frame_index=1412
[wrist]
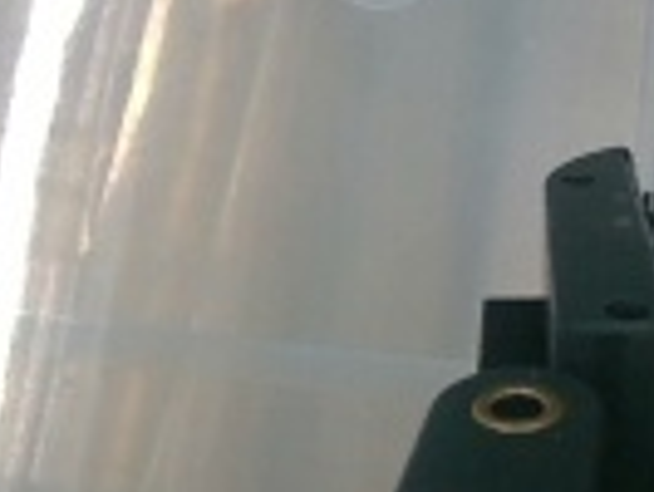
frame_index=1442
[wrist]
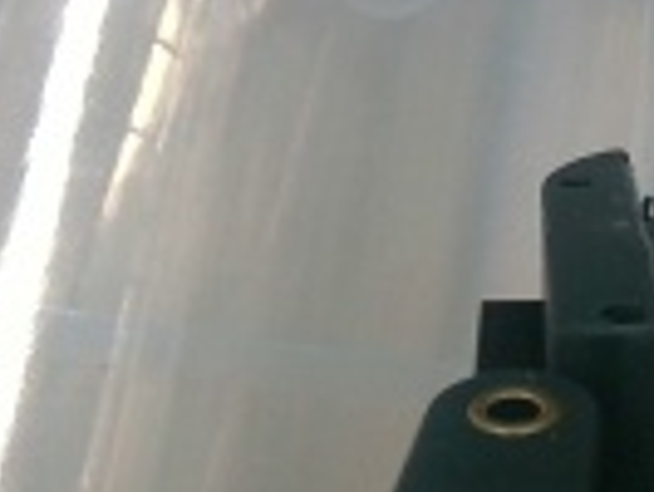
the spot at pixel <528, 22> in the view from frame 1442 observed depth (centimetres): 23.0
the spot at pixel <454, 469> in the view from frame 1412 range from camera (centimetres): 7.3
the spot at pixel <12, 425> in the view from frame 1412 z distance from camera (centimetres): 22.9
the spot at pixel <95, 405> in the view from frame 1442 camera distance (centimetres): 22.4
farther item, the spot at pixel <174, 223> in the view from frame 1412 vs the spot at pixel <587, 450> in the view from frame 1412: spot at pixel <174, 223> in the view from frame 1412
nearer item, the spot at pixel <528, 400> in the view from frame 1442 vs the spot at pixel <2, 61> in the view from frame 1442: spot at pixel <528, 400> in the view from frame 1442
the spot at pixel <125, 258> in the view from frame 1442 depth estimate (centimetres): 23.2
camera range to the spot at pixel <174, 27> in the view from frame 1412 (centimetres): 24.9
